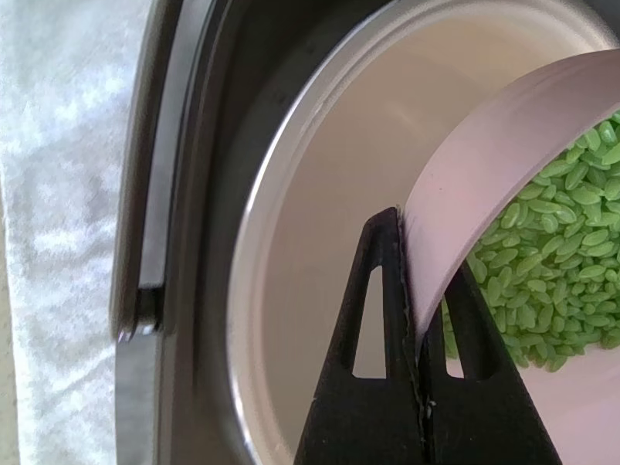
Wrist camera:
Prompt: What's farther from the viewpoint: pixel [143, 164] or the white cloth located at [59, 198]?
Response: The white cloth located at [59, 198] sits farther back.

Prompt: Which of pixel [581, 391] and pixel [68, 157] is at the front, depth-wise?
Response: That's pixel [581, 391].

Prompt: How far off is pixel [103, 419] from the white cloth located at [59, 198]?
Response: About 0.138 m.

Prompt: Report the point-to-point distance between pixel [68, 157] and pixel [143, 164].
Response: Somewhere around 0.151 m.

Prompt: At what distance from the camera does pixel [176, 261] appear?
Response: I'd say 0.171 m.

Prompt: In this picture, how far from the camera is pixel [6, 201]?
Response: About 0.295 m from the camera.

Prompt: I need the actual distance from pixel [124, 257] to pixel [581, 391], not the on-screen one.
Response: Best guess: 0.152 m.

Prompt: Please estimate how far pixel [176, 261] lies from pixel [6, 201].
Response: Around 0.177 m, point to point.

